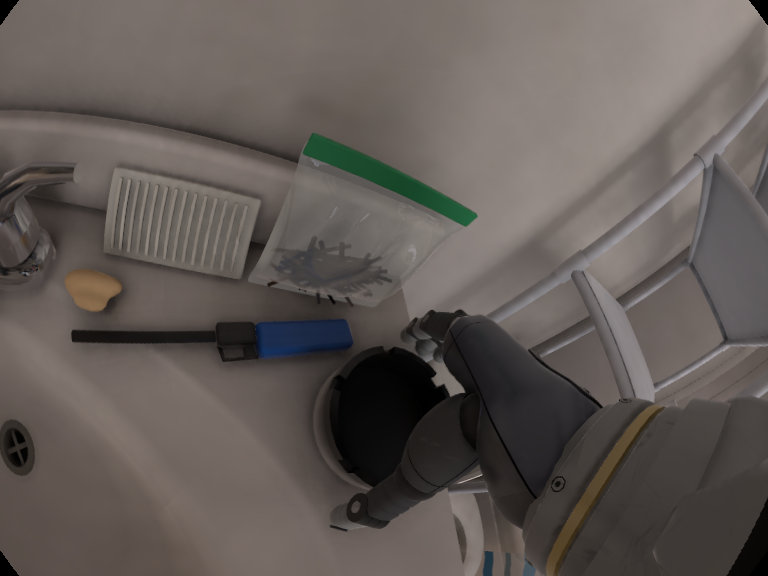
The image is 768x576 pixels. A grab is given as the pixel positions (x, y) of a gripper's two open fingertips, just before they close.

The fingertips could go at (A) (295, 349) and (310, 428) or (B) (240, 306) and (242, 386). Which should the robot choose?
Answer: B

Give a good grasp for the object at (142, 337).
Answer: [[226, 308], [234, 382]]

